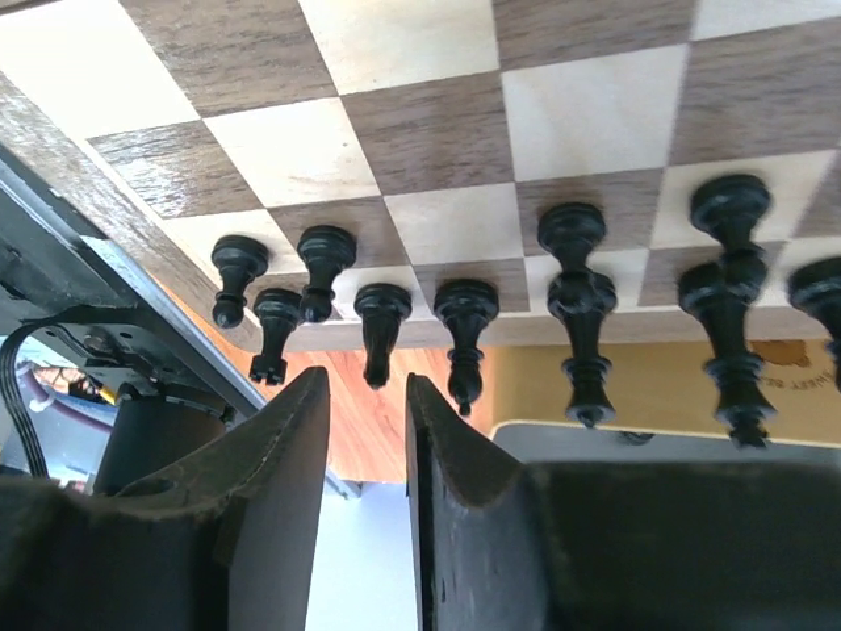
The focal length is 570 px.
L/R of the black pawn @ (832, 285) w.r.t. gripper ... Right.
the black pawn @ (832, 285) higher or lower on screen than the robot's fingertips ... Higher.
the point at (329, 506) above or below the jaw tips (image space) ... Below.
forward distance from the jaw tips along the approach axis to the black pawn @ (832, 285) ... 1.0 centimetres.
